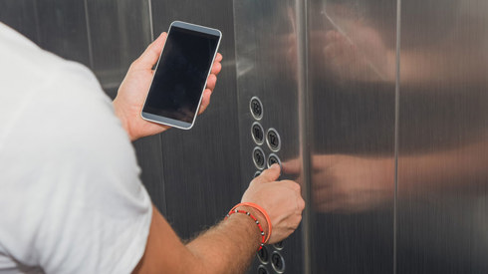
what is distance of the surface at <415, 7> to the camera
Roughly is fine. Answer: Around 1.1 meters.
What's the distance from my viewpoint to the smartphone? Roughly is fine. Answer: Approximately 1.3 meters.
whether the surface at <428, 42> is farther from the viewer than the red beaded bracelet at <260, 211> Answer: no
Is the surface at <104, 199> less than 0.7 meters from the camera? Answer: no
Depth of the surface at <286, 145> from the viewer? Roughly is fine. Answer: It's roughly 1.3 meters from the lens.
